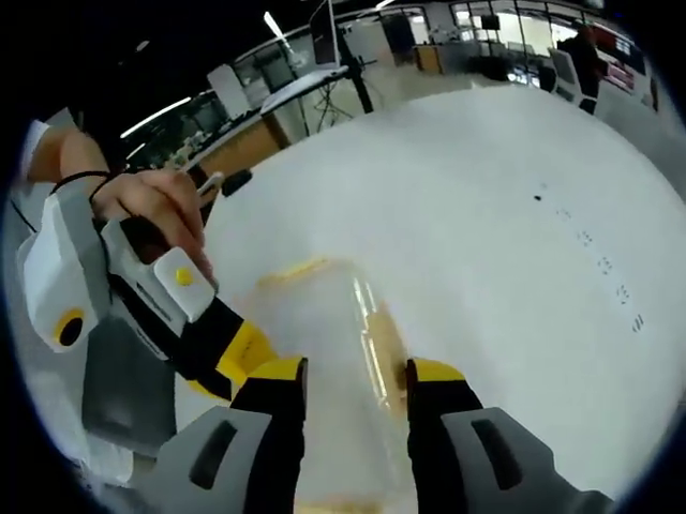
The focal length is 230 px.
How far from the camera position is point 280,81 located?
3713 mm

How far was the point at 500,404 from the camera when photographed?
122mm

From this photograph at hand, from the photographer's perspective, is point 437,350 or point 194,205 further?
point 437,350

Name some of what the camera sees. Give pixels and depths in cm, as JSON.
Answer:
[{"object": "container", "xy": [332, 375], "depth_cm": 18.5}]

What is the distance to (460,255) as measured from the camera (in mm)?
211

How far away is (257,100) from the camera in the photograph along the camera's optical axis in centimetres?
387.1

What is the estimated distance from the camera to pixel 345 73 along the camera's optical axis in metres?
0.464

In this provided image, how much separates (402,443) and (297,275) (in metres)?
0.214

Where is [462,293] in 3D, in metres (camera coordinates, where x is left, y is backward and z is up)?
(-0.100, -0.188, -0.031)

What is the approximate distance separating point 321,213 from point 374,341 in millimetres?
201

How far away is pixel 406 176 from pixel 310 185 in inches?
6.71

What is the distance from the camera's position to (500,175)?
25.4cm

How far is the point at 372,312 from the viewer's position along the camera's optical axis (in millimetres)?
209

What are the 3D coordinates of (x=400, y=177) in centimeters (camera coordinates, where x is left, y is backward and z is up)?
(-7.0, -31.4, 12.2)

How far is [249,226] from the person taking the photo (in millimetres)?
379

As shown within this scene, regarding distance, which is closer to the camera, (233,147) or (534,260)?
(534,260)

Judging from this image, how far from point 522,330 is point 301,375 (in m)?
0.177

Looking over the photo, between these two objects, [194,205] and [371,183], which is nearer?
[194,205]
